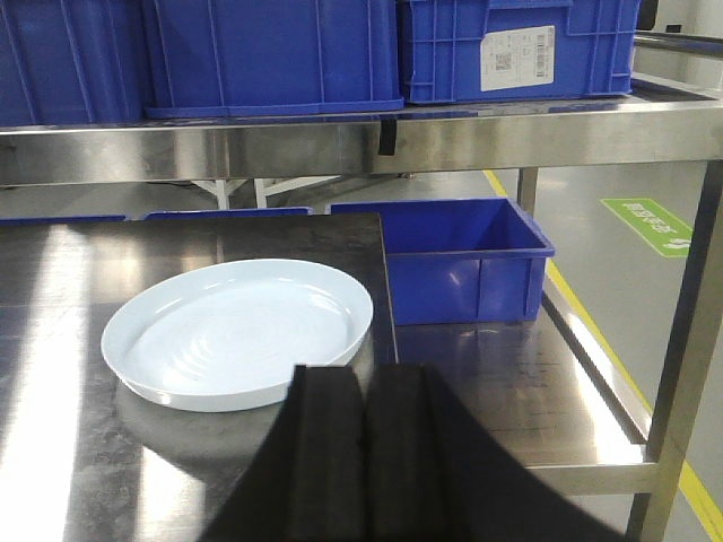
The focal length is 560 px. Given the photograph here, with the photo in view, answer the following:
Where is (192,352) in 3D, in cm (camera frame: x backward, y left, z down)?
(-38.2, 11.5, 6.9)

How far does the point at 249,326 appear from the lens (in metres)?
0.409

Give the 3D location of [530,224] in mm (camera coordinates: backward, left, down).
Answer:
(-1209, -366, -61)

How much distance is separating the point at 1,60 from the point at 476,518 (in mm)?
752

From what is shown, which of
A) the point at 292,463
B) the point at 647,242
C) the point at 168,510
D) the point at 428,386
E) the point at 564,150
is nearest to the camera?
the point at 292,463

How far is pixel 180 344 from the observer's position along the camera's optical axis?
1.281 ft

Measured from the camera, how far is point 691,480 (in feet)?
3.825

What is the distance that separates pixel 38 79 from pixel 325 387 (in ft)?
2.264

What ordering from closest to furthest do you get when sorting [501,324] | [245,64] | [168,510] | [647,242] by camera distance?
[168,510], [245,64], [501,324], [647,242]

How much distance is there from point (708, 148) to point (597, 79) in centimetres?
21.8

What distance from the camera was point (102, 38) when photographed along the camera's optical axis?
640mm

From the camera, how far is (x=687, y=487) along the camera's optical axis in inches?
45.39

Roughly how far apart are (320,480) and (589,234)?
2.267 meters

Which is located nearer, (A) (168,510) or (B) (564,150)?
(A) (168,510)

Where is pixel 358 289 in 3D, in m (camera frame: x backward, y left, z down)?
(-0.420, 0.002, 0.028)

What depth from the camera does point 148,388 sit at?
0.320 metres

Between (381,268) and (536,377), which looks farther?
(536,377)

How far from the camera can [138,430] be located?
1.033 feet

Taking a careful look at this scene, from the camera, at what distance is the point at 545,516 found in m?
0.070

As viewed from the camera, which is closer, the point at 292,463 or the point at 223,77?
the point at 292,463

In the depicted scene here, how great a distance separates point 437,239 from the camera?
1430 mm

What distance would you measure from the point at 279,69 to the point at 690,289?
58.8 cm

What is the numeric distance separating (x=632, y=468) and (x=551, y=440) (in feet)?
0.363
